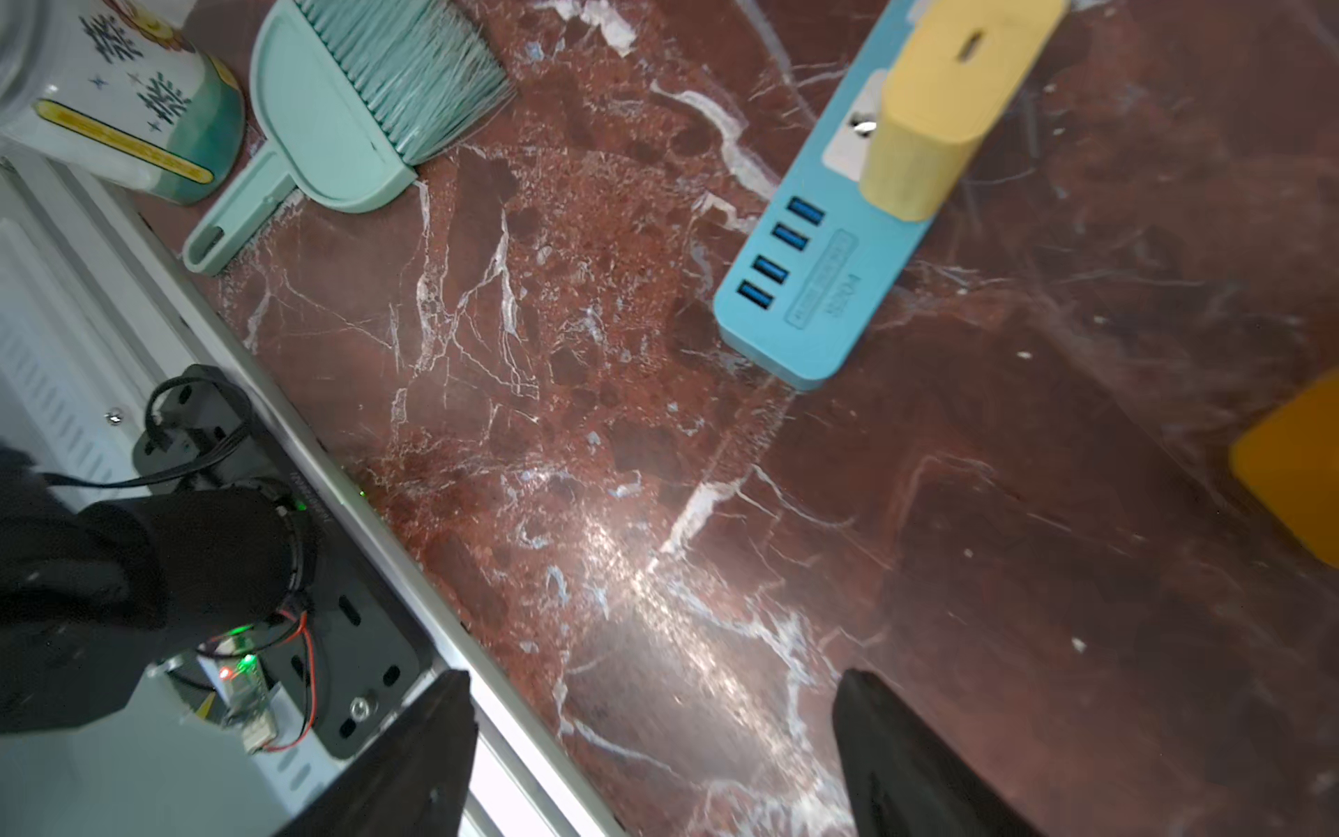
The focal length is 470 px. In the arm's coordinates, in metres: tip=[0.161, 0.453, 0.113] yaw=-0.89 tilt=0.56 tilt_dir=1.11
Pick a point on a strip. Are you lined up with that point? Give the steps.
Strip: pixel (798, 291)
Going straight down, the gripper lands at: (719, 564)
Offset right in the image ~ 0.030 m
Offset up in the image ~ 0.096 m
Image right, in the arm's axes = (cos(yaw), sin(yaw)) = (cos(-0.89), sin(-0.89)) = (0.629, -0.777)
Image up, in the arm's axes = (-sin(yaw), cos(yaw)) = (0.777, 0.629)
Move = offset right * image right + offset up * image up = 0.030 * (0.629, -0.777) + 0.096 * (0.777, 0.629) = (0.093, 0.037) m
New position = tip + move = (0.161, 0.453) + (0.093, 0.037) = (0.254, 0.490) m
Distance to move = sqrt(0.093**2 + 0.037**2) = 0.100 m
Lined up (within 0.02 m)? 0.100 >= 0.02, so no
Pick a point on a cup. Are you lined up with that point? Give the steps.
Cup: pixel (123, 101)
Going straight down, the gripper lands at: (719, 564)
Offset right in the image ~ -0.265 m
Offset up in the image ~ 0.189 m
Image right, in the arm's axes = (cos(yaw), sin(yaw)) = (cos(-0.89), sin(-0.89)) = (0.629, -0.777)
Image up, in the arm's axes = (-sin(yaw), cos(yaw)) = (0.777, 0.629)
Move = offset right * image right + offset up * image up = -0.265 * (0.629, -0.777) + 0.189 * (0.777, 0.629) = (-0.020, 0.325) m
New position = tip + move = (0.161, 0.453) + (-0.020, 0.325) = (0.141, 0.778) m
Distance to move = sqrt((-0.020)**2 + 0.325**2) = 0.326 m
Lined up (within 0.02 m)? 0.326 >= 0.02, so no
